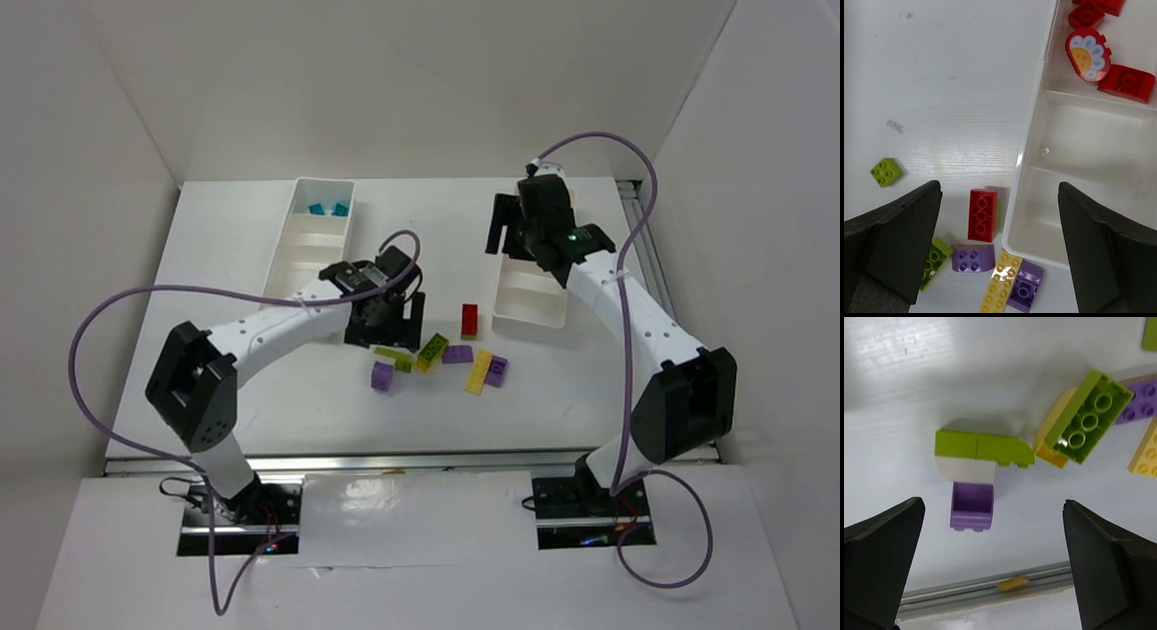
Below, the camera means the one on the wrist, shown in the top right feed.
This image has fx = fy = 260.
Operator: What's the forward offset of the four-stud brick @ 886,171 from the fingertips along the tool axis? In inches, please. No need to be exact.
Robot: Something like 5 inches.
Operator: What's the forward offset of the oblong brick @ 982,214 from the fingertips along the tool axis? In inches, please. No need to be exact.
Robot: Something like 3 inches.
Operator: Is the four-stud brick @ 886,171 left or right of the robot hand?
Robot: Hmm, left.
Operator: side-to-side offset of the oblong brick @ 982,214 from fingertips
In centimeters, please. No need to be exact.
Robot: For the oblong brick @ 982,214: 3 centimeters left.
